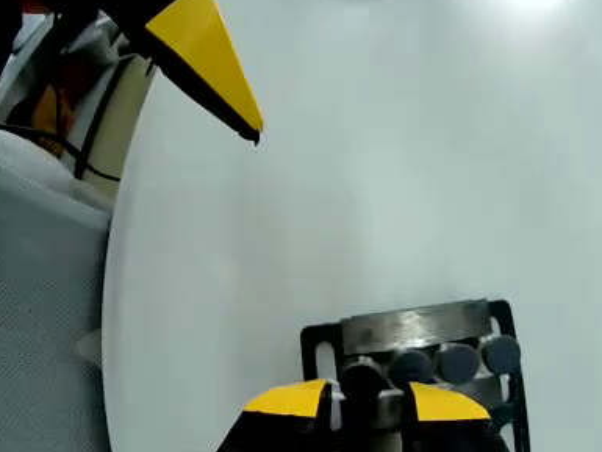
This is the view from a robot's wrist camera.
- Checking: how far is pixel column 143, row 88 from my camera right now?
(A) 58.8 inches
(B) 28.4 inches
- (A) 58.8 inches
- If I'm looking through this camera, how far away is pixel column 171, row 347?
(A) 13.8 inches
(B) 5.4 inches
(C) 8.6 inches
- (C) 8.6 inches
- Depth of pixel column 508, row 355 from the viewer?
(A) 4.7 inches
(B) 1.9 inches
(C) 7.3 inches
(D) 3.0 inches
- (A) 4.7 inches
- Estimate the camera's range to pixel column 268, row 93.
(A) 11.7 inches
(B) 6.6 inches
- (A) 11.7 inches
- How far is pixel column 485, row 333 from pixel column 508, row 355?
- 0.9 inches.
- pixel column 385, row 213 vs pixel column 485, row 333, which is further away
(A) pixel column 485, row 333
(B) pixel column 385, row 213
- (B) pixel column 385, row 213
